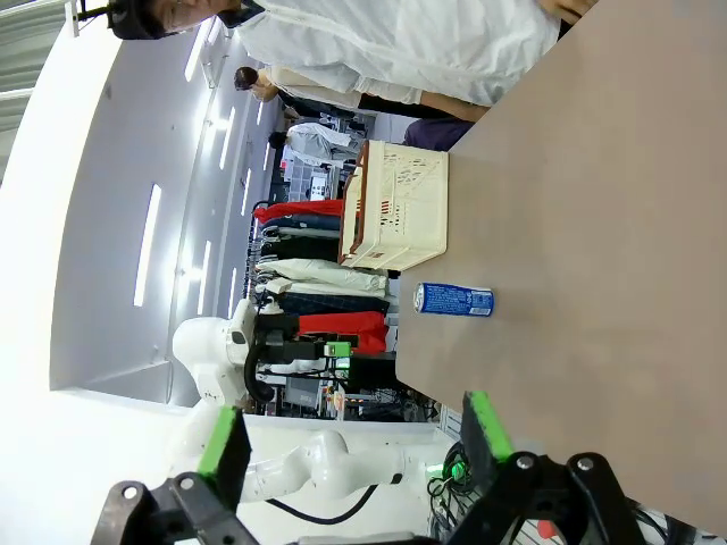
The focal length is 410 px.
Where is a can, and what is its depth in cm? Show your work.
Position in the image: (454, 300)
Endpoints: (415, 297), (494, 303)
Span in the image = √((494 - 415)² + (303 - 297)²) = 79 px
True span ≈ 13.9 cm
Distance = focal length · true span / span in the image = 410 · 13.9 / 79 = 72.1 cm
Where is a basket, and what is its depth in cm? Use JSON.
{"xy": [402, 216], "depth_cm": 91.0}
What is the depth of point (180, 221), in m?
4.21
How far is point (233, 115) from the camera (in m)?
5.67
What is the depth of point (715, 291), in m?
0.26
